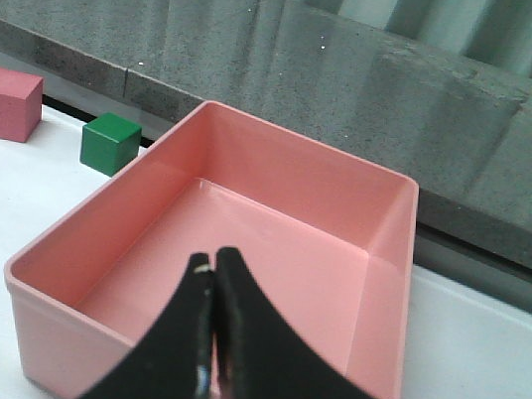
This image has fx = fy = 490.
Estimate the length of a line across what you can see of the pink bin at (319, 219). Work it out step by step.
Real span ≈ 29.5 cm
Opposite edges: (23, 250), (411, 253)
Span in the image = √((411 - 23)² + (253 - 250)²) = 388 px
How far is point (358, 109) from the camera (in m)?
0.65
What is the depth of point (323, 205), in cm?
53.7
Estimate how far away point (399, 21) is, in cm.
106.9
